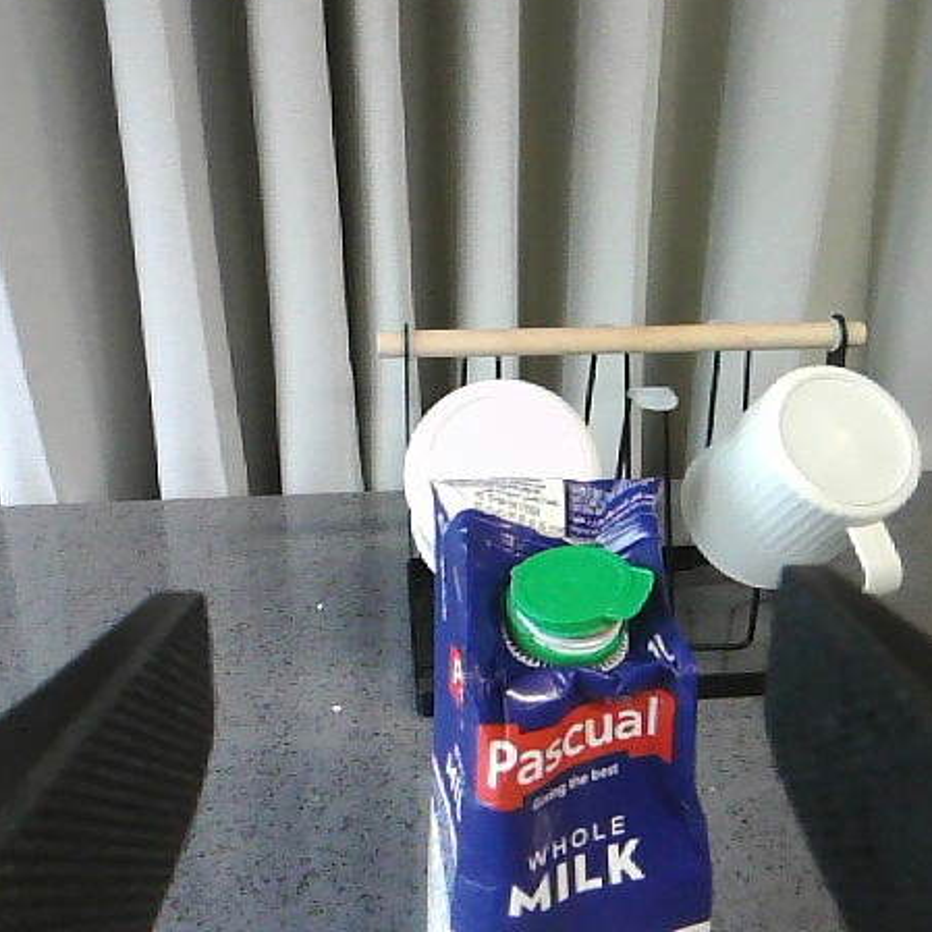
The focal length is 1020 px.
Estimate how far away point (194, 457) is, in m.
0.697
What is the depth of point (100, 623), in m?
0.567
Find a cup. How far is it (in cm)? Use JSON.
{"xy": [814, 466], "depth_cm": 43.8}
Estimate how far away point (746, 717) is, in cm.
49.6
